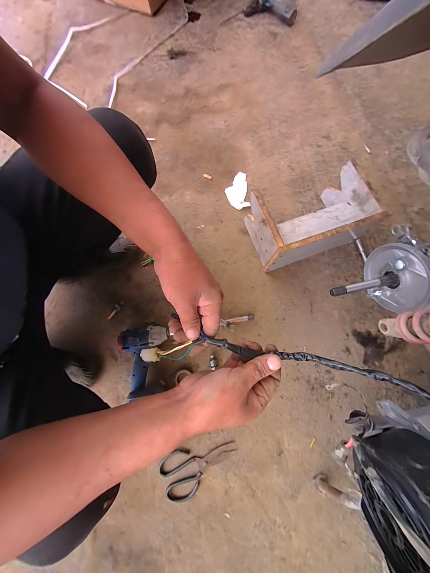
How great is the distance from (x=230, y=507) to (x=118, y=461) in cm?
52.0

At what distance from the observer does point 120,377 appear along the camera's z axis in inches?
22.53

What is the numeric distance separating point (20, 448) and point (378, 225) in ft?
3.128

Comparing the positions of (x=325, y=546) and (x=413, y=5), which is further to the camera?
(x=325, y=546)

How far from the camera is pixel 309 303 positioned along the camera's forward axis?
601 mm

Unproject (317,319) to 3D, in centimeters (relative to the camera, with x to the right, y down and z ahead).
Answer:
(31.0, 10.0, 59.3)

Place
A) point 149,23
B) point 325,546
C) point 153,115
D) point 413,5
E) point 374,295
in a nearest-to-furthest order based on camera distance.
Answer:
point 413,5 → point 374,295 → point 325,546 → point 153,115 → point 149,23

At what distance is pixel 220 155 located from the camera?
28.34 inches

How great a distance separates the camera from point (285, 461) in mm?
524

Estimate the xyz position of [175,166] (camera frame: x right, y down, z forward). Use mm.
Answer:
(-140, -432, 701)

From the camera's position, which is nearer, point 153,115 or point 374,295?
point 374,295

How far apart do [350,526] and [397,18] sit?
907 mm

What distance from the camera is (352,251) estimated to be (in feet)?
2.096

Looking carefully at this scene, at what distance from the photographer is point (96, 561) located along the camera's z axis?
0.492 metres

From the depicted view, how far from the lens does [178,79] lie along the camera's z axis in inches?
31.22

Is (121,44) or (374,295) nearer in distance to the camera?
(374,295)

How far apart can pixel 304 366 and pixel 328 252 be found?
0.366 meters

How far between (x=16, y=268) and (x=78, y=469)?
0.844 ft

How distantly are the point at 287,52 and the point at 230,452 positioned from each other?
1.478m

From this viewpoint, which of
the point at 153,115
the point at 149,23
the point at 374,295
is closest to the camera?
the point at 374,295

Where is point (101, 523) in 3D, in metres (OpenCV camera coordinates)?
(-0.297, 0.619, 0.510)

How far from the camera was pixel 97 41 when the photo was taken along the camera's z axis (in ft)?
2.742

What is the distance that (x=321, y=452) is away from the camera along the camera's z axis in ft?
1.724
